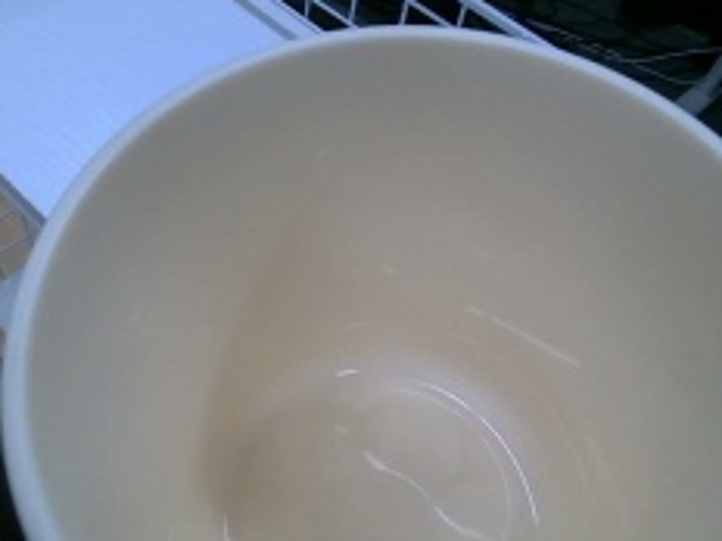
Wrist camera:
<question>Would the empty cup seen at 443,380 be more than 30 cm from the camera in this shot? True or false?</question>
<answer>false</answer>
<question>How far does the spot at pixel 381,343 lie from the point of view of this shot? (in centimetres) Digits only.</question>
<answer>13.1</answer>
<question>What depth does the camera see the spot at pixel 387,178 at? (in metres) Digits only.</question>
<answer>0.103</answer>
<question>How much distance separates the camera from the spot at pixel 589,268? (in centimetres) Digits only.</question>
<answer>10.0</answer>
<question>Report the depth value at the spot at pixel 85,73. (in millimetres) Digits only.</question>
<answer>266</answer>
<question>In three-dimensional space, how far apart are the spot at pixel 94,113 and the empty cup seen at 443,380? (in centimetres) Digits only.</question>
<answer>18.7</answer>
